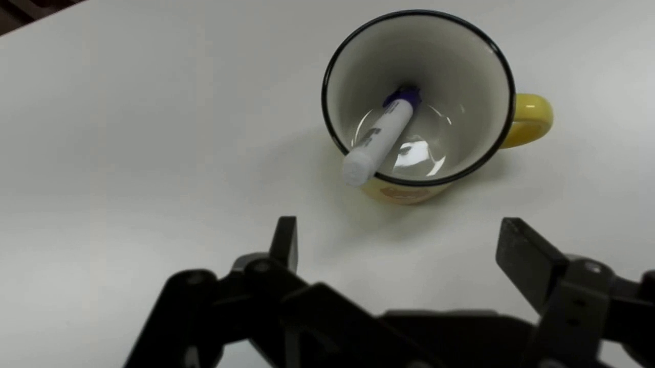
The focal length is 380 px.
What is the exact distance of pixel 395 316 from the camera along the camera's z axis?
0.321 ft

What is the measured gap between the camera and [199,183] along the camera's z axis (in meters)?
0.284

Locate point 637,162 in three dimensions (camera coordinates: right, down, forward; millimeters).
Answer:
(210, -16, 256)

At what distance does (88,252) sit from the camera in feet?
0.922

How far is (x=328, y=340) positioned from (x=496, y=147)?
13.7cm

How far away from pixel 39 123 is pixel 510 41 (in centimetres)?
38.0

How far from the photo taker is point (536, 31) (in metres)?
0.283

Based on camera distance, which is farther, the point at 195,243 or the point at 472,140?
the point at 195,243

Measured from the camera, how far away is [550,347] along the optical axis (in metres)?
0.074

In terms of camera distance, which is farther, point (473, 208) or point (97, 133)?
point (97, 133)

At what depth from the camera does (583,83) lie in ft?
0.890

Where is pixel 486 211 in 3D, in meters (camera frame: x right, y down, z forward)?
(0.108, 0.017, 0.259)

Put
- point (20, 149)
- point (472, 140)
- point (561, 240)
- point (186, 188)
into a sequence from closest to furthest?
1. point (472, 140)
2. point (561, 240)
3. point (186, 188)
4. point (20, 149)

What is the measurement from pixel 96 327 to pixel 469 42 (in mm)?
307

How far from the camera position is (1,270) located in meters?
0.285

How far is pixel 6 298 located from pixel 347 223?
26.0 centimetres

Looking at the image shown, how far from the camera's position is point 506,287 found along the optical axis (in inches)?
9.74

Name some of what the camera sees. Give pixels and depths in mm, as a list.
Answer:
- yellow cup (465, 86): 222 mm
- marker (381, 135): 184 mm
